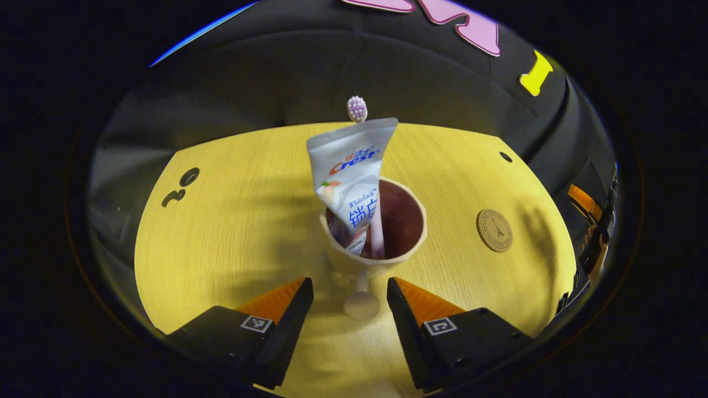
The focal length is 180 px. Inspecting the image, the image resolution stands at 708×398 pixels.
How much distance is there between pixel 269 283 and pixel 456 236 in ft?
0.827

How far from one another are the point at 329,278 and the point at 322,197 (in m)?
0.125

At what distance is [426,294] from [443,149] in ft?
1.155

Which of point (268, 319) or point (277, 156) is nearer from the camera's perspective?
point (268, 319)

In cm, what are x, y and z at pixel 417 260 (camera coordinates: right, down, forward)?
(7.8, 7.9, 19.6)

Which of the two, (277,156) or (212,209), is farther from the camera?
(277,156)

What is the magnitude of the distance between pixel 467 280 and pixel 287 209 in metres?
0.266

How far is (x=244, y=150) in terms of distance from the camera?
11.14 inches

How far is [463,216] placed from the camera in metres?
0.242

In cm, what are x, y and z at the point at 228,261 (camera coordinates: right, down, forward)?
(-15.2, 8.0, 16.4)

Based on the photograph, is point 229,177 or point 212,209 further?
point 229,177

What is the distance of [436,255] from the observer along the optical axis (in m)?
0.201

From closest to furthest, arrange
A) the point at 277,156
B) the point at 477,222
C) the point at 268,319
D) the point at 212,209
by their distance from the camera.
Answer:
the point at 268,319, the point at 212,209, the point at 477,222, the point at 277,156

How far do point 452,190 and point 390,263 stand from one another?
0.763 feet

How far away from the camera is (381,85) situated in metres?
0.251

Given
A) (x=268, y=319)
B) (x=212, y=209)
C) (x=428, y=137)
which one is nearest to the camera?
(x=268, y=319)

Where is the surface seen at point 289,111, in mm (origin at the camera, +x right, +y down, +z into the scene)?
(-123, -200, 282)

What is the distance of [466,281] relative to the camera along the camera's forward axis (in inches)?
7.08

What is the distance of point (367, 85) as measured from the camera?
0.251 meters

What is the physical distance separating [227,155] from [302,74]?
0.720ft

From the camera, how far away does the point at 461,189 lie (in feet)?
0.905

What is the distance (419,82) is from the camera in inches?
9.59

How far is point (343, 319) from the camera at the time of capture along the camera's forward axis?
14.7 centimetres
